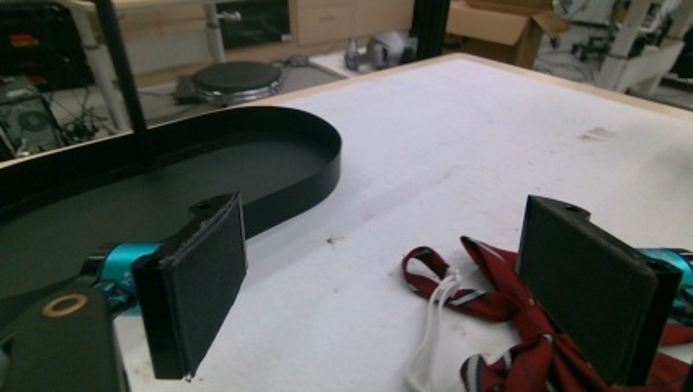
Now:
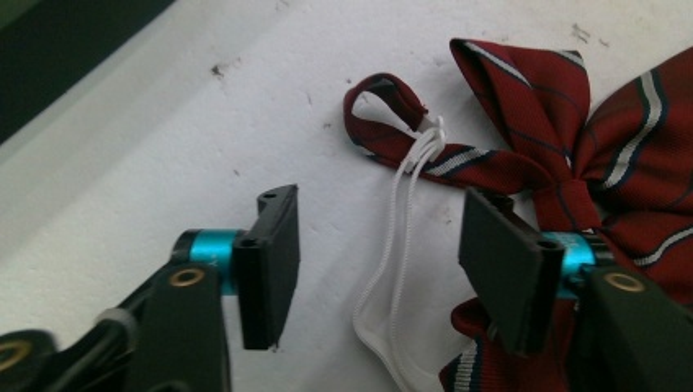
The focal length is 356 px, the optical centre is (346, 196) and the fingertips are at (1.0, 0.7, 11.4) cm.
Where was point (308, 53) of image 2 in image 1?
[381, 239]
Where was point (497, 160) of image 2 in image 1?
[490, 297]
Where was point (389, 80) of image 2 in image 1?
[428, 250]
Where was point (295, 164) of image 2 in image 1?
[370, 291]
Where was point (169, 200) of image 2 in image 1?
[294, 299]
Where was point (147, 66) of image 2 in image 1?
[292, 234]
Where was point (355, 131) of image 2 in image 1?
[408, 277]
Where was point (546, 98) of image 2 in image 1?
[516, 271]
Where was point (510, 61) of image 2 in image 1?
[494, 250]
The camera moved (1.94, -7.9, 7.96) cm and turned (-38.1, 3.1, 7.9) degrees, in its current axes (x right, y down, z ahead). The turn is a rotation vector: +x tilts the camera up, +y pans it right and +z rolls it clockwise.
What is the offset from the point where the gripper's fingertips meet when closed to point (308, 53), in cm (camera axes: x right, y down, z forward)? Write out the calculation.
In image 1: (381, 239)
Lens distortion: small
Without the rotation = (381, 239) rotated by (38.1, -3.1, -7.9) degrees = (353, -24)
Shift in y = -24 - 53 = -77 px
Pixels from centre = -24 - 196 = -220 px
Depth = (focal length * move down - pixels from centre * move ahead) / shift = (356 * (-7.9) - (-220) * 7.96) / (-77) = (-2812.4 - (-1751.2)) / (-77) = -1061.2 / (-77) = 13.8 cm
Right of the camera = (x - centre x) * depth / focal length = (308 - 346) * 13.8 / 356 = -1.5 cm
Down from the camera = (y - centre y) * depth / focal length = (53 - 196) * 13.8 / 356 = -5.5 cm
Offset = (right, down, depth) - fingertips = (-1.5, -5.5, 13.8) - (1.0, 0.7, 11.4) = (-2.5, -6.2, 2.4) cm
Is that point where the fingertips would close? no
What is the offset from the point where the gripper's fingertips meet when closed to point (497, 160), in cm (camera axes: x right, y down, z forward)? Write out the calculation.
In image 1: (490, 297)
Lens distortion: small
Without the rotation = (490, 297) rotated by (38.1, -3.1, -7.9) degrees = (471, 30)
Shift in y = 30 - 160 = -130 px
Pixels from centre = 30 - 196 = -166 px
Depth = (focal length * move down - pixels from centre * move ahead) / shift = (356 * (-7.9) - (-166) * 7.96) / (-130) = (-2812.4 - (-1321.36)) / (-130) = -1491.04 / (-130) = 11.5 cm
Right of the camera = (x - centre x) * depth / focal length = (497 - 346) * 11.5 / 356 = 4.9 cm
Down from the camera = (y - centre y) * depth / focal length = (160 - 196) * 11.5 / 356 = -1.2 cm
Offset = (right, down, depth) - fingertips = (4.9, -1.2, 11.5) - (1.0, 0.7, 11.4) = (3.9, -1.9, 0.1) cm
Is that point where the fingertips would close? maybe
